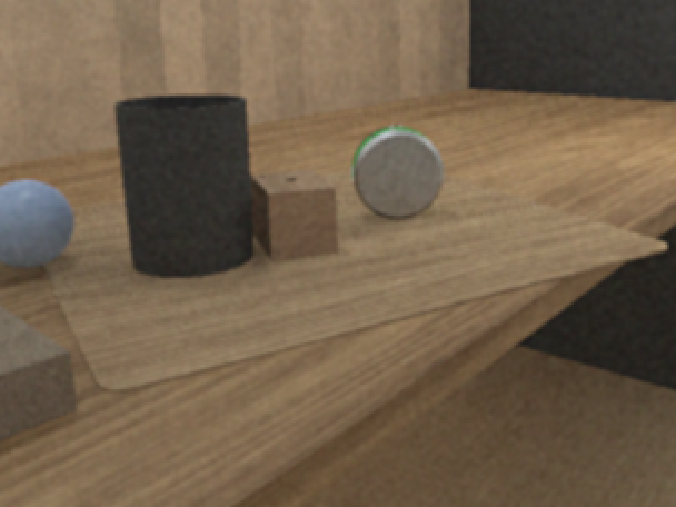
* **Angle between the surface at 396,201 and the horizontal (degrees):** 90°
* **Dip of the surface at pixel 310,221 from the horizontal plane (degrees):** 90°
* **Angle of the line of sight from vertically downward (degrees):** 72°
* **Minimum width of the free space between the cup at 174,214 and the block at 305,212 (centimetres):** 0.7 cm
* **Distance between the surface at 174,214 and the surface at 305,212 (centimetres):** 10.1 cm
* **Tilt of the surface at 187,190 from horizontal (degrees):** 90°
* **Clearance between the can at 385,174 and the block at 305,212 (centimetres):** 4.3 cm
